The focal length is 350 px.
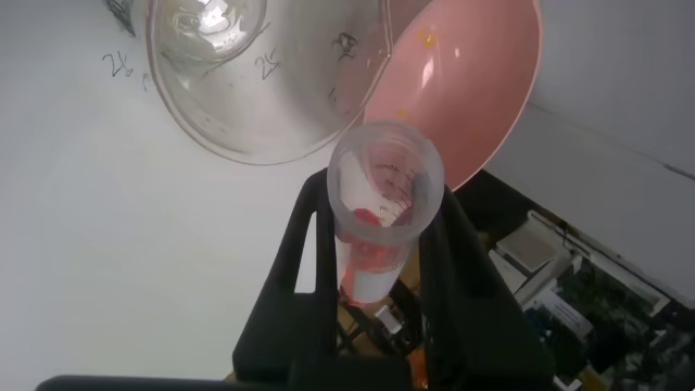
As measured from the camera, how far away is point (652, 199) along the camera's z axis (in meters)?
0.38

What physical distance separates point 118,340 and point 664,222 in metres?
0.57

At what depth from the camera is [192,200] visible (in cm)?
24.3

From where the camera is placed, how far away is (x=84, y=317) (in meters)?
0.25

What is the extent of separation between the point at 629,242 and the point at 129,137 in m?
0.63

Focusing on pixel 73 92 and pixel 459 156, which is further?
pixel 459 156

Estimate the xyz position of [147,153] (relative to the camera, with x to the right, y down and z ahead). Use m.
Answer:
(-0.118, -0.027, 0.209)

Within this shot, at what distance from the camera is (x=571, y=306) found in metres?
2.18

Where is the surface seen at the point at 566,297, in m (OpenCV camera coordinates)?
(1.385, 0.611, 2.188)

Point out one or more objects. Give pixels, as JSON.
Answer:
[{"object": "beaker", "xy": [261, 80]}, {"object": "red-stained clear tube", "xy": [379, 212]}]

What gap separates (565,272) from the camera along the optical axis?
212.9cm

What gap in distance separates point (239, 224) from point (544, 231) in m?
2.32

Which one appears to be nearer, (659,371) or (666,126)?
(666,126)

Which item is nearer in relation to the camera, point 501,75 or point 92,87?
point 92,87

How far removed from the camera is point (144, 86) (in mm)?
188

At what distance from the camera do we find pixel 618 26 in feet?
0.84

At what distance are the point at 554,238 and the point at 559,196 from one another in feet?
5.94

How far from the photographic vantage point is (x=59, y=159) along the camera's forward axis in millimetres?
185
